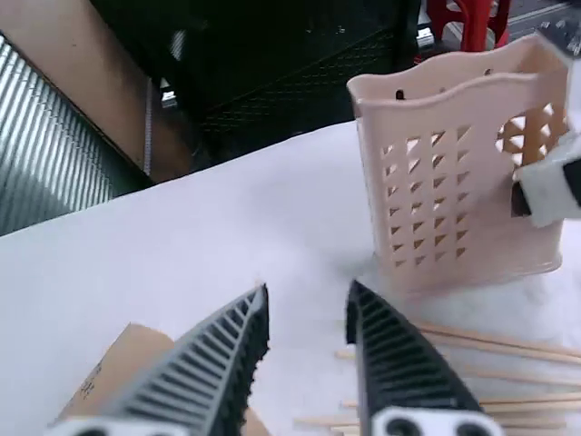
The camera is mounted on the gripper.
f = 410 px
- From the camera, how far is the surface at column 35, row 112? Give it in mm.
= 862
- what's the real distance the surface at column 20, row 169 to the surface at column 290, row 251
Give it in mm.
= 658
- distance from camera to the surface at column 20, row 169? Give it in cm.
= 78.8
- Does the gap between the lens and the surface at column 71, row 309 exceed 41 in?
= no
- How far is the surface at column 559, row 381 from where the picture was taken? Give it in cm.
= 28.0
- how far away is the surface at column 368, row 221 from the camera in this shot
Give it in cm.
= 39.5
